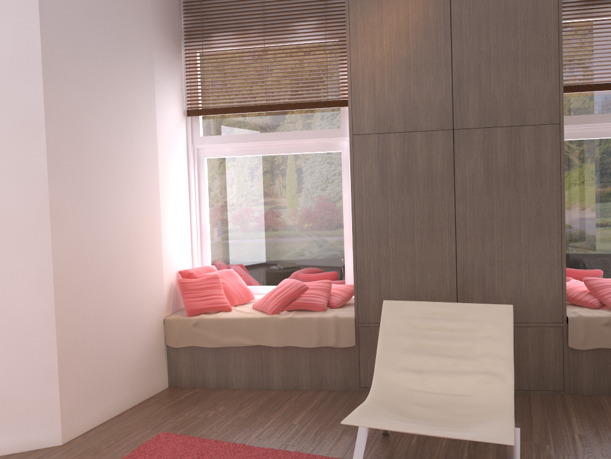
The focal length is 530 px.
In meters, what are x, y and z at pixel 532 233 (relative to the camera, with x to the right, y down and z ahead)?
(1.51, 0.03, 3.53)

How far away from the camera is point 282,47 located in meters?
4.38

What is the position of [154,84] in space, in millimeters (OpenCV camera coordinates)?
(-1102, -1058, 3869)

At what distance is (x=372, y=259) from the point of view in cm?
369

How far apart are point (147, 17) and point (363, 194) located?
6.59 feet

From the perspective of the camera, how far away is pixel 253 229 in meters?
4.55

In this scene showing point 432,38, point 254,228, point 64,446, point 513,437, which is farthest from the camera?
point 254,228

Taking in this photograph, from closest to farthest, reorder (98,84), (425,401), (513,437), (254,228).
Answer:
(513,437)
(425,401)
(98,84)
(254,228)

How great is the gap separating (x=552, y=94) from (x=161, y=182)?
278 centimetres

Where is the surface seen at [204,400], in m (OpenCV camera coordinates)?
(-0.70, 1.18, 3.66)

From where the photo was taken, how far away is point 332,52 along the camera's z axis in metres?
4.25

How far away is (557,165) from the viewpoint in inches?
137

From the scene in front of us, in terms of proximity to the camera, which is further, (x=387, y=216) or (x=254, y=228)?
(x=254, y=228)

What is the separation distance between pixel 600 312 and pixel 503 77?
1704mm

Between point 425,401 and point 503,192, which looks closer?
point 425,401

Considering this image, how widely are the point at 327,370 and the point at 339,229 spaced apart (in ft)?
3.99

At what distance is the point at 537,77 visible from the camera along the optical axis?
11.4 ft

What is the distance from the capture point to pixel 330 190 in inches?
175

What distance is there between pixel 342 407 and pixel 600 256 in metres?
2.38

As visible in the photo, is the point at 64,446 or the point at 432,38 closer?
the point at 64,446

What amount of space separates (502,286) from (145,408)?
2539 millimetres

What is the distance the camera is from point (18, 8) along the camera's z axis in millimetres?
2893

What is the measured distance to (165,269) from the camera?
3.97 metres
